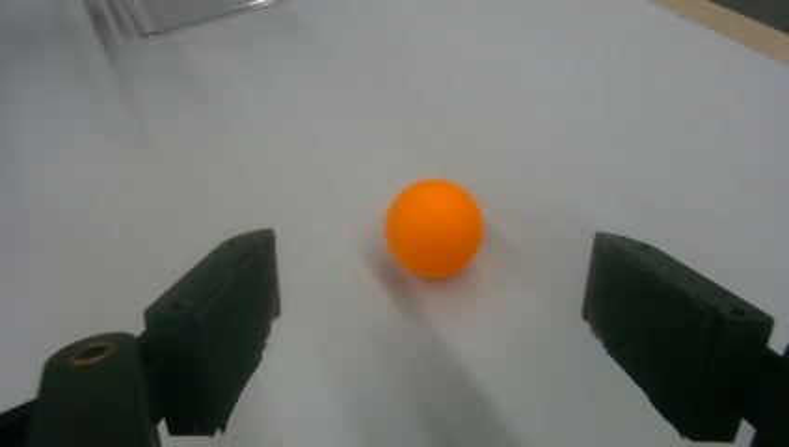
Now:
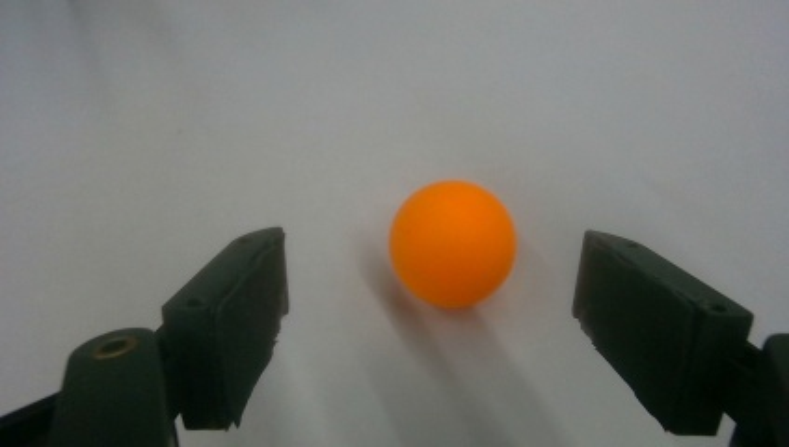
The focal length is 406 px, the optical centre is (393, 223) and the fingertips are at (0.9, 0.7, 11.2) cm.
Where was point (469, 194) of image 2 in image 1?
[446, 189]
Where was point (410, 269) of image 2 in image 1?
[402, 246]
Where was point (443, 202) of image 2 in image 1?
[425, 195]
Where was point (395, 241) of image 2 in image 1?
[389, 229]
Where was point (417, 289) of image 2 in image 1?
[409, 264]
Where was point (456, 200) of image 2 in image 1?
[436, 193]
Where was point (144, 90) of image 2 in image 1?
[173, 126]
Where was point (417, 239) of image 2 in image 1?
[407, 222]
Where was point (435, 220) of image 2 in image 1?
[419, 208]
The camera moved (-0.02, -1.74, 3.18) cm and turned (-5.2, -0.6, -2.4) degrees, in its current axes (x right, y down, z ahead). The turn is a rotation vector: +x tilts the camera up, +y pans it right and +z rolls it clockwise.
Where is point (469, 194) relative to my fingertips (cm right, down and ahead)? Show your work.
Same point in image 1: (446, 189)
Lens distortion: small
Without the rotation = (446, 189) rotated by (5.2, 0.6, 2.4) degrees = (453, 154)
Disparity in y = 154 - 194 = -40 px
Pixels from centre = 154 - 223 = -69 px
Depth = (focal length * move down - pixels from centre * move ahead) / disparity = (406 * (-1.74) - (-69) * 3.18) / (-40) = (-706.44 - (-219.42)) / (-40) = -487.02 / (-40) = 12.2 cm
Right of the camera = (x - centre x) * depth / focal length = (469 - 393) * 12.2 / 406 = 2.3 cm
Down from the camera = (y - centre y) * depth / focal length = (194 - 223) * 12.2 / 406 = -0.9 cm
Offset = (right, down, depth) - fingertips = (2.3, -0.9, 12.2) - (0.9, 0.7, 11.2) = (1.4, -1.6, 1.0) cm
If I closed now, would that point be between the fingertips? maybe
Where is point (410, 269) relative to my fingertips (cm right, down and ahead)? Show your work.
Same point in image 1: (402, 246)
Lens distortion: small
Without the rotation = (402, 246) rotated by (5.2, 0.6, 2.4) degrees = (406, 210)
Disparity in y = 210 - 269 = -59 px
Pixels from centre = 210 - 223 = -13 px
Depth = (focal length * move down - pixels from centre * move ahead) / disparity = (406 * (-1.74) - (-13) * 3.18) / (-59) = (-706.44 - (-41.34)) / (-59) = -665.1 / (-59) = 11.3 cm
Right of the camera = (x - centre x) * depth / focal length = (410 - 393) * 11.3 / 406 = 0.5 cm
Down from the camera = (y - centre y) * depth / focal length = (269 - 223) * 11.3 / 406 = 1.3 cm
Offset = (right, down, depth) - fingertips = (0.5, 1.3, 11.3) - (0.9, 0.7, 11.2) = (-0.4, 0.6, 0.1) cm
If I closed now, would that point be between the fingertips? yes
